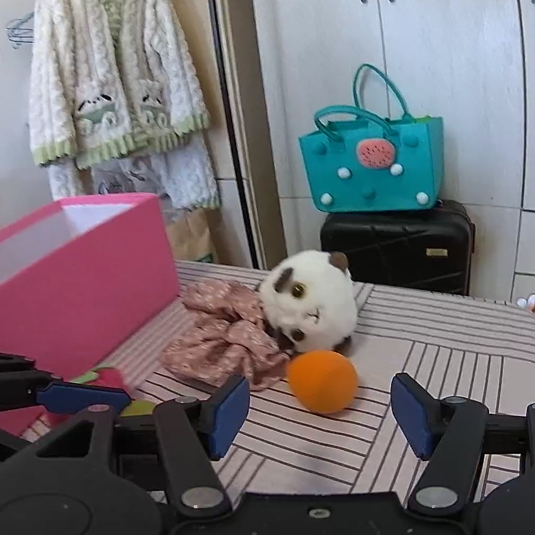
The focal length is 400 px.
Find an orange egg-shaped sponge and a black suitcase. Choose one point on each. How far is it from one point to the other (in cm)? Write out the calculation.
Orange egg-shaped sponge: pixel (321, 378), depth ≈ 23.8 cm
Black suitcase: pixel (424, 251), depth ≈ 86.2 cm
Difference in the image plane ≈ 27.8 cm
Depth difference = 86.2 − 23.8 = 62.4 cm
Total distance = √(difference in the image plane² + depth difference²) = √(27.8² + 62.4²) = 68.3 cm
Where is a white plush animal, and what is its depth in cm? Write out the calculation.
Pixel: (306, 296)
Opposite edges: (263, 310), (352, 294)
Apparent size = √((352 − 263)² + (310 − 294)²) = 90 px
Physical size ≈ 6.5 cm
Distance = focal length × physical size ÷ apparent size = 400 × 6.5 ÷ 90 = 28.9 cm
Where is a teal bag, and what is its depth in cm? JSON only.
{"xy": [371, 162], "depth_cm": 82.7}
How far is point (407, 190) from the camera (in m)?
0.85
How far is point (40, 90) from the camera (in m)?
0.76
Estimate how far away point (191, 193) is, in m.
1.31
